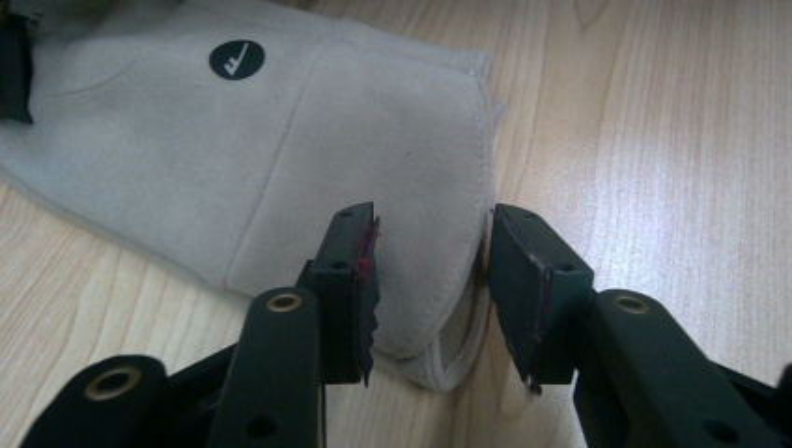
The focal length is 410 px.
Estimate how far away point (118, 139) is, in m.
0.132
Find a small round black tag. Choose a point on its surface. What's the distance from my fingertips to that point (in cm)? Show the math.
Where the fingertips would meet: at (430, 251), depth: about 11.4 cm
Small round black tag: at (238, 56), depth: about 13.4 cm
Ahead = object depth - fingertip depth = 13.4 - 11.4 = 2.0 cm
Right of the fingertips: about -6.2 cm
Down from the fingertips: about -6.3 cm
Total distance = sqrt(ahead^2 + right^2 + down^2) = sqrt(2.0^2 + (-6.2)^2 + (-6.3)^2) = 9.1 cm
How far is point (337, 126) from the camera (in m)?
0.113
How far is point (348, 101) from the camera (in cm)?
11.4
